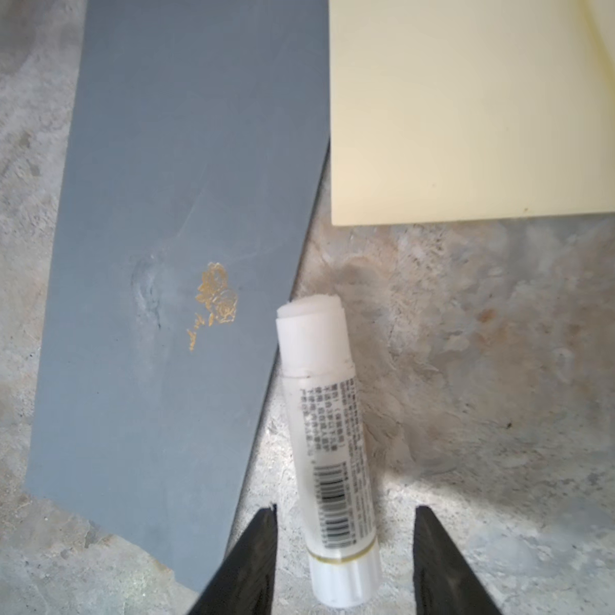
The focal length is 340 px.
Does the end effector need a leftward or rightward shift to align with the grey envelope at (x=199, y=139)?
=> left
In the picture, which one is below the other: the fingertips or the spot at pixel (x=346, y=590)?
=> the spot at pixel (x=346, y=590)
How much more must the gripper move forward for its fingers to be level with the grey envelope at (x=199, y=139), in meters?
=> 0.089 meters
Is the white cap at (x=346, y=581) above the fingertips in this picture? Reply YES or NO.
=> NO
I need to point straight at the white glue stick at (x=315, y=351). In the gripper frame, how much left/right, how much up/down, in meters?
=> left: 0.006 meters, up: 0.033 meters
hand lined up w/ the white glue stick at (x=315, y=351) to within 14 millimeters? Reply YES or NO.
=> NO
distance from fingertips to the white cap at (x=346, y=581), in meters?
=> 0.032 meters
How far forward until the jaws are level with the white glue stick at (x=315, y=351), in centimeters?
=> 3.3 centimeters
